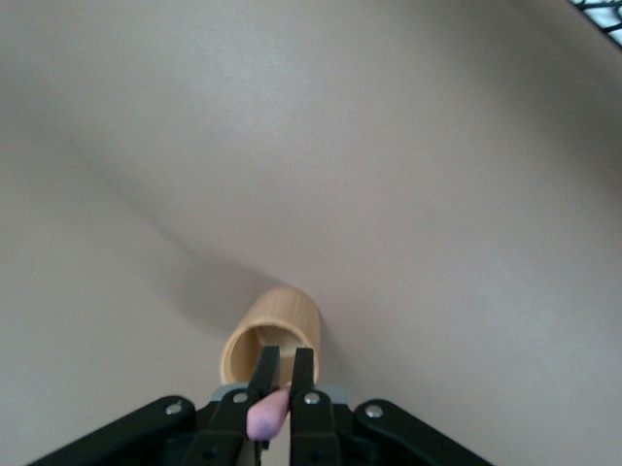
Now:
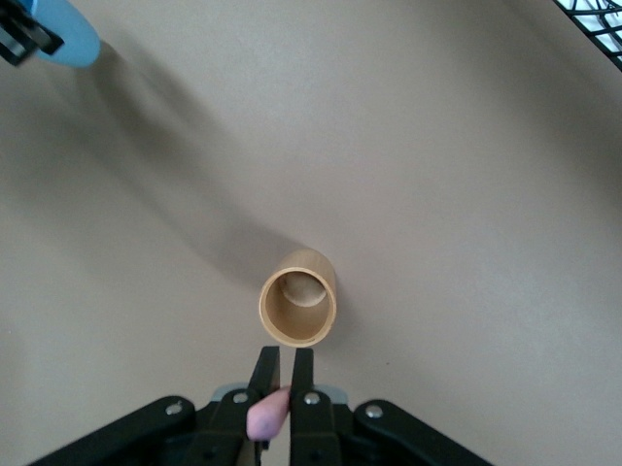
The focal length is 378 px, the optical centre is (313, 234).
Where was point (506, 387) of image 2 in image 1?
[527, 443]
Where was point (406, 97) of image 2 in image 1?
[396, 107]
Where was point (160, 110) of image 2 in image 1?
[109, 128]
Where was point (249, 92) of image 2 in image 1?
[212, 105]
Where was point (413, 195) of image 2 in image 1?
[408, 220]
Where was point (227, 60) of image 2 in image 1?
[186, 69]
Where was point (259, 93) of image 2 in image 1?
[223, 106]
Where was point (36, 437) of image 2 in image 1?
out of view
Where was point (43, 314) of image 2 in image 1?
out of view
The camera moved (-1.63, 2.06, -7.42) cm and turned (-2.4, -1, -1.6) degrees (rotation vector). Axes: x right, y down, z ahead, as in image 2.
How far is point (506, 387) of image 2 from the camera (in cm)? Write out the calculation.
Match in image 1: (527, 443)
Lens distortion: small
Without the rotation = (527, 443) rotated by (2.4, 1, 1.6) degrees = (525, 431)
Parallax in y = 431 - 387 = 44 px
Pixels from centre = 431 - 234 = 197 px
Depth = (focal length * move down - pixels from centre * move ahead) / parallax = (378 * 2.06 - 197 * (-7.42)) / 44 = (778.68 - (-1461.74)) / 44 = 2240.42 / 44 = 50.9 cm
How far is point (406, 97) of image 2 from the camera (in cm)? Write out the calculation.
Match in image 1: (396, 107)
Lens distortion: small
Without the rotation = (396, 107) rotated by (2.4, 1, 1.6) degrees = (408, 91)
Parallax in y = 91 - 97 = -6 px, too small to triangulate
Depth ≈ 46.7 cm
